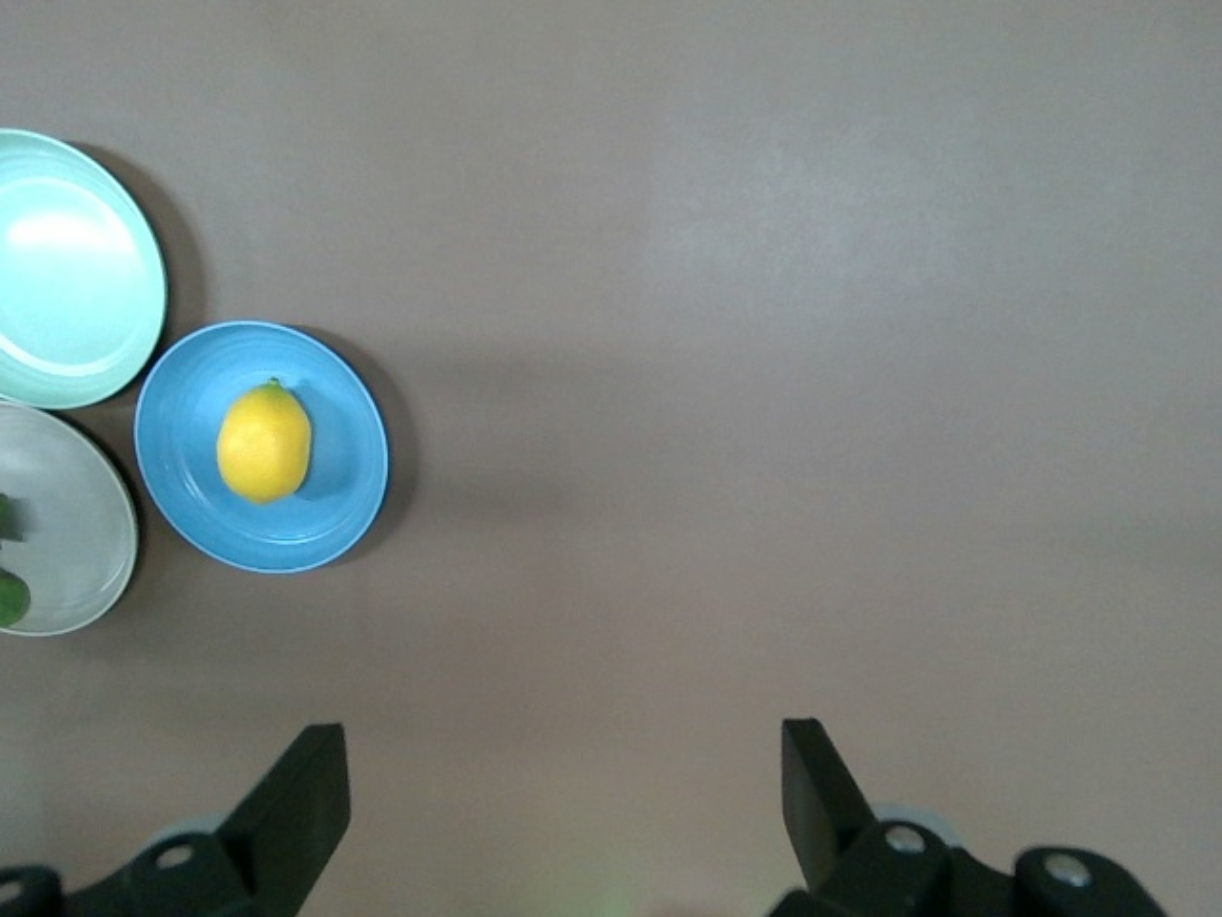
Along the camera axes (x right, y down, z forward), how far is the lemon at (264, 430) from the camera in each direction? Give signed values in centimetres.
[-24.8, -2.2, 51.9]
